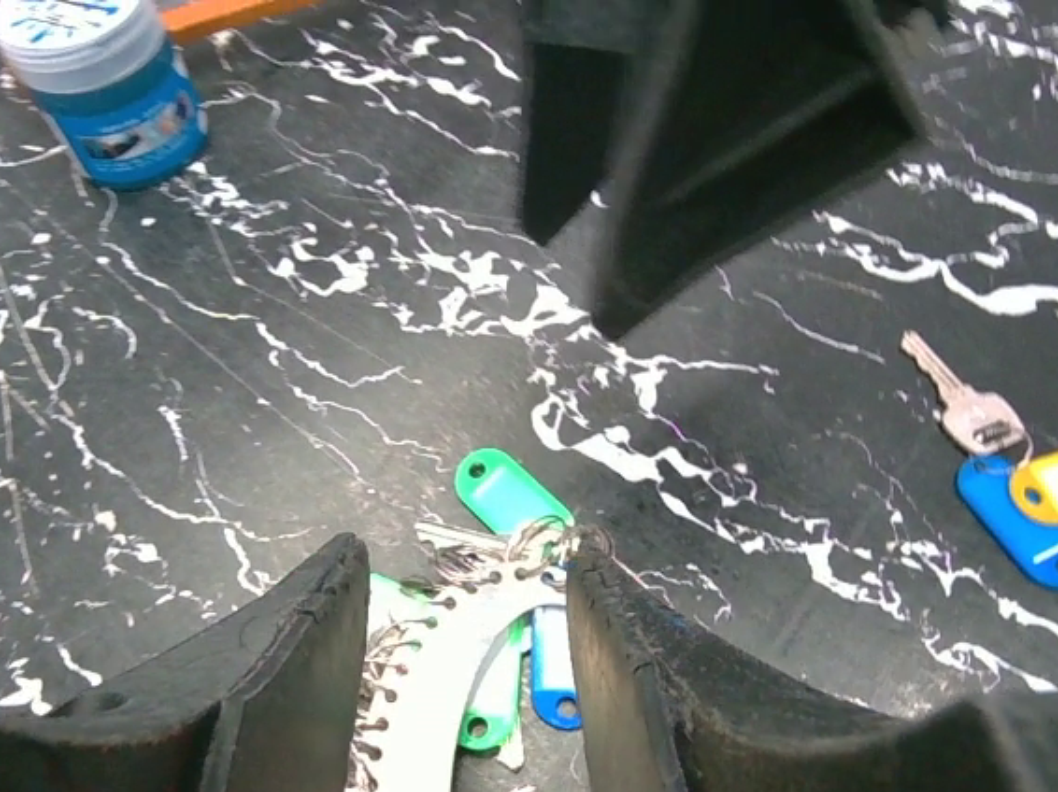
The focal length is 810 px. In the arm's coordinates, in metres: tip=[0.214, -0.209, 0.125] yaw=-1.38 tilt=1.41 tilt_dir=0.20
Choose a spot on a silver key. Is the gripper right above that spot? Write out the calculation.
Silver key: at (978, 419)
Where the gripper would land: (489, 695)
Error right in the image: about 0.169 m
Error up in the image: about 0.090 m
Image right, in the arm's axes = (cos(yaw), sin(yaw)) = (cos(-1.38), sin(-1.38)) = (0.190, -0.982)
Image up, in the arm's axes = (-sin(yaw), cos(yaw)) = (0.982, 0.190)
Move = error right * image right + error up * image up = 0.169 * (0.190, -0.982) + 0.090 * (0.982, 0.190) = (0.120, -0.149) m
New position = tip + move = (0.214, -0.209) + (0.120, -0.149) = (0.334, -0.358) m
Length of the move = sqrt(0.120^2 + (-0.149)^2) = 0.191 m
Lined up (within 0.02 m)? 0.191 >= 0.02, so no
